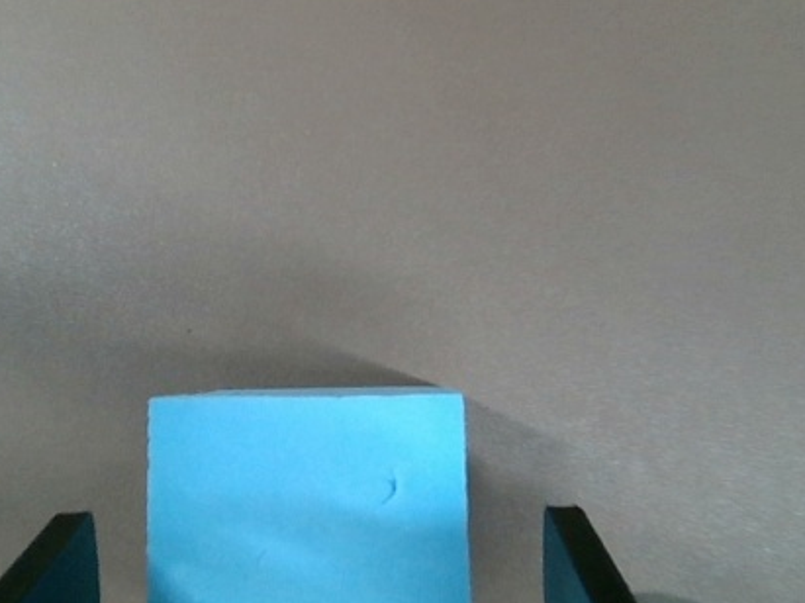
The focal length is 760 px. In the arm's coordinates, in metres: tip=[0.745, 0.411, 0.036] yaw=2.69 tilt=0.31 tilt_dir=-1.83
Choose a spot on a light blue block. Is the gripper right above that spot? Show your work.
Light blue block: at (310, 549)
Where the gripper would land: (321, 523)
Offset right in the picture: about 0.002 m
Offset up in the picture: about 0.001 m
Picture right, in the arm's axes = (cos(yaw), sin(yaw)) = (cos(2.69), sin(2.69)) = (-0.900, 0.436)
Picture up, in the arm's axes = (-sin(yaw), cos(yaw)) = (-0.436, -0.900)
Move = offset right * picture right + offset up * picture up = 0.002 * (-0.900, 0.436) + 0.001 * (-0.436, -0.900) = (-0.002, 0.000) m
Goal = tip + move = (0.745, 0.411) + (-0.002, 0.000) = (0.743, 0.411) m
Length of the move = sqrt((-0.002)^2 + 0.000^2) = 0.002 m
Lined up (within 0.02 m)? 0.002 < 0.02, so yes
